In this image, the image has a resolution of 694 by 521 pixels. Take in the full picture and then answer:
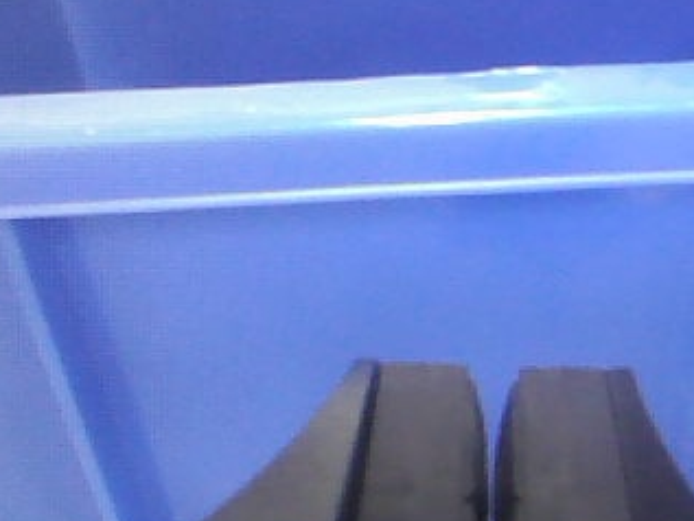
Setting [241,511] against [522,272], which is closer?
[241,511]

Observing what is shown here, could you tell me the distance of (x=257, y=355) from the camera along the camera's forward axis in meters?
0.218

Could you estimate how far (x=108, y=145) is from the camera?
17.4 centimetres

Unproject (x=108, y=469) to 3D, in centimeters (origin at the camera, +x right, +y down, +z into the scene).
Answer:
(-4.8, 4.2, 23.0)

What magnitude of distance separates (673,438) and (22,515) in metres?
0.141

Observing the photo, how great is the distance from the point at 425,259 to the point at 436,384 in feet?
0.272

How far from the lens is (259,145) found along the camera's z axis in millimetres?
171

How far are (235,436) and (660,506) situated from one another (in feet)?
0.494

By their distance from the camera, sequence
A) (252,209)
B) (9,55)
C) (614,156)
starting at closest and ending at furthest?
(614,156), (252,209), (9,55)

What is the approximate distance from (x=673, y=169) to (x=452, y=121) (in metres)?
0.037

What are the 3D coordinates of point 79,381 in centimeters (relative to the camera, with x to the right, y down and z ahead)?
(-5.1, 2.3, 21.6)

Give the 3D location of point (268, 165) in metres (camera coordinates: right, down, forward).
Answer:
(-0.012, -0.015, 0.174)

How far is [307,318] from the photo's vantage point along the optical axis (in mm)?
210

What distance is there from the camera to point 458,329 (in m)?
0.209

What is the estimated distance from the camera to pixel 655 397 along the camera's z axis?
22.2 cm

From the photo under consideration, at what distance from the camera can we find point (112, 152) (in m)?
0.174

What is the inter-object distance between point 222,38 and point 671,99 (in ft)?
1.199

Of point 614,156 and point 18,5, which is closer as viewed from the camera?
point 614,156

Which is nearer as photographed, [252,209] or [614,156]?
[614,156]

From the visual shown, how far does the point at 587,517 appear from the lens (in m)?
0.091

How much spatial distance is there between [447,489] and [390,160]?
0.082 m

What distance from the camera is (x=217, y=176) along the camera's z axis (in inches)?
6.94

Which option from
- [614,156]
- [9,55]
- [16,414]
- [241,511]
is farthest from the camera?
[9,55]
